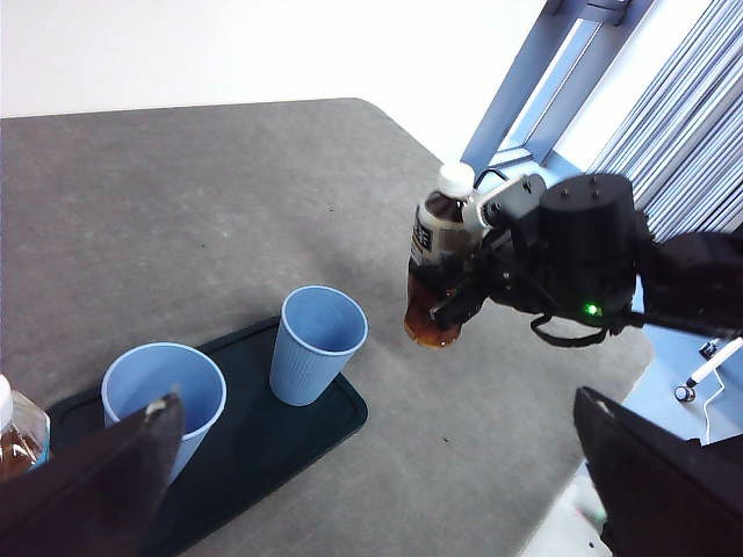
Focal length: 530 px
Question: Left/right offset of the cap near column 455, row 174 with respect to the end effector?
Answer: 2.7 in right.

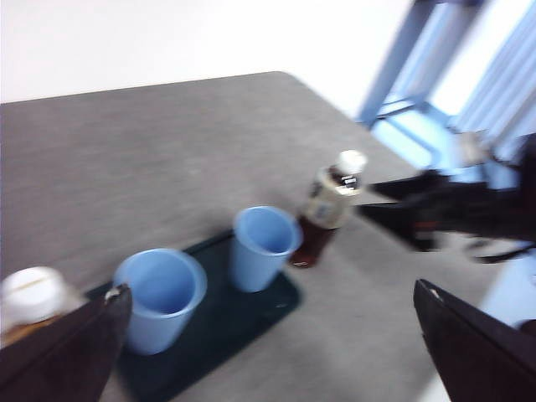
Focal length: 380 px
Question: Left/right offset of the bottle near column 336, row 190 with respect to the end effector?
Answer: 3.3 in right.

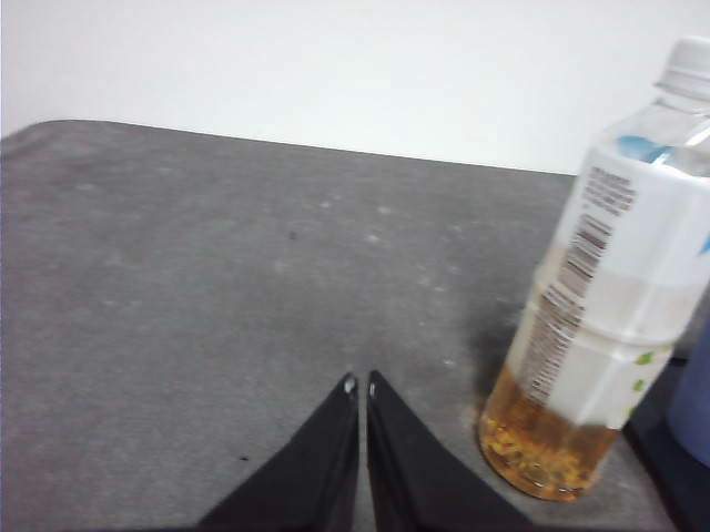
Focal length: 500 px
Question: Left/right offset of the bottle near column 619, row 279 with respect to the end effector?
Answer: 3.9 in right.

